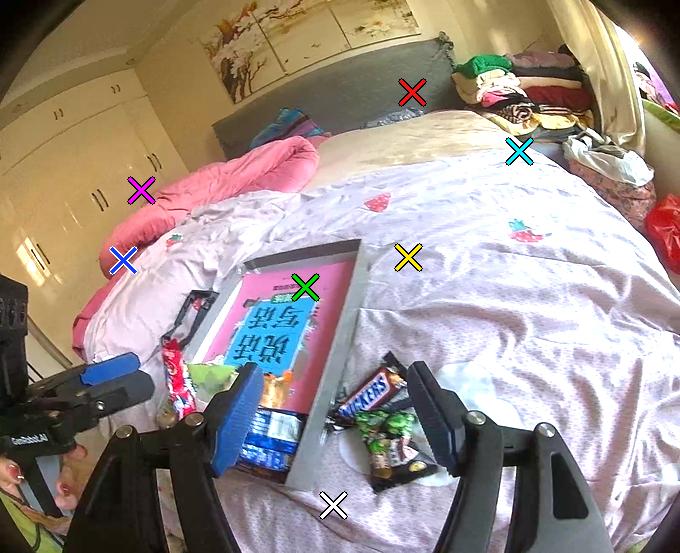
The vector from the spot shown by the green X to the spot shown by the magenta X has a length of 2.641 m.
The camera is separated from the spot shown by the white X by 0.152 m.
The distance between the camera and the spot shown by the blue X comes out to 0.686 m.
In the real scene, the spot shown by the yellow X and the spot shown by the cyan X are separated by 0.554 m, point to point.
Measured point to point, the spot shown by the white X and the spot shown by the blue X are 0.968 m apart.
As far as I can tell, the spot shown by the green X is 0.362 m from the camera.
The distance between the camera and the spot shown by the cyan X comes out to 0.495 m.
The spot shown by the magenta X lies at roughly 1.881 m from the camera.
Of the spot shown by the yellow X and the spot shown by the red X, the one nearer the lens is the spot shown by the yellow X.
